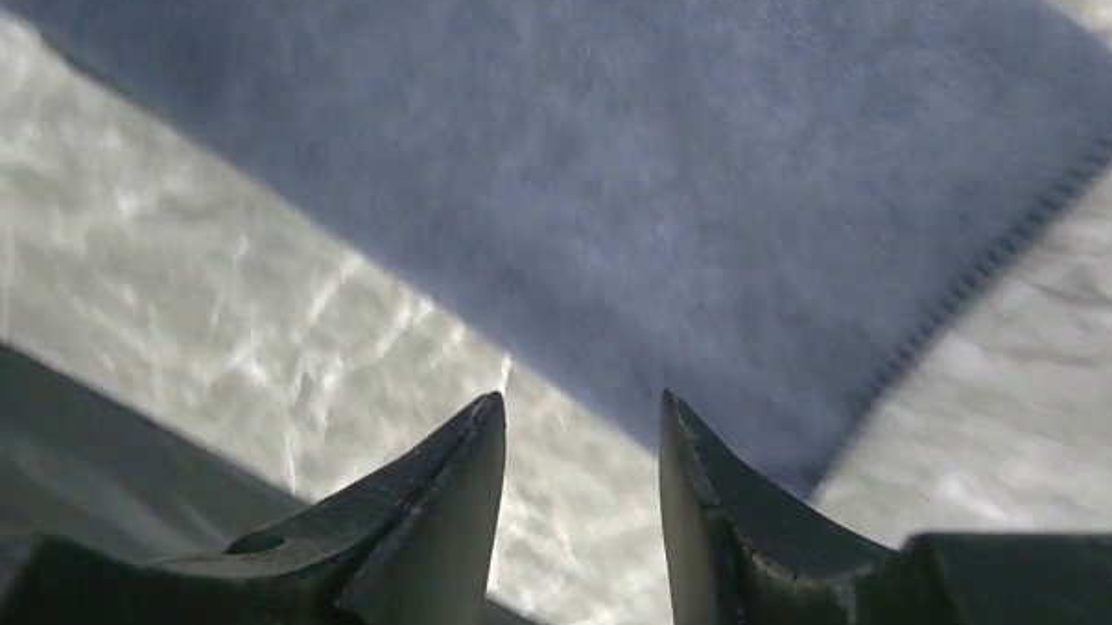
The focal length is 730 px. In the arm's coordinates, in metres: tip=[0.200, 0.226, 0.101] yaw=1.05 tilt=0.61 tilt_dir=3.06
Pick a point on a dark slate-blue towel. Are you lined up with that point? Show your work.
Dark slate-blue towel: at (707, 142)
Going straight down, the gripper lands at: (670, 294)
Offset right in the image ≈ 0.009 m
Offset up in the image ≈ 0.048 m
Image right, in the arm's axes = (cos(yaw), sin(yaw)) = (cos(1.05), sin(1.05)) = (0.498, 0.867)
Image up, in the arm's axes = (-sin(yaw), cos(yaw)) = (-0.867, 0.498)
Move = offset right × image right + offset up × image up = 0.009 × (0.498, 0.867) + 0.048 × (-0.867, 0.498) = (-0.037, 0.032) m
Goal = tip + move = (0.200, 0.226) + (-0.037, 0.032) = (0.163, 0.258) m
Distance to move = √((-0.037)² + 0.032²) = 0.049 m
Lined up (within 0.02 m)? 0.049 ≥ 0.02, so no
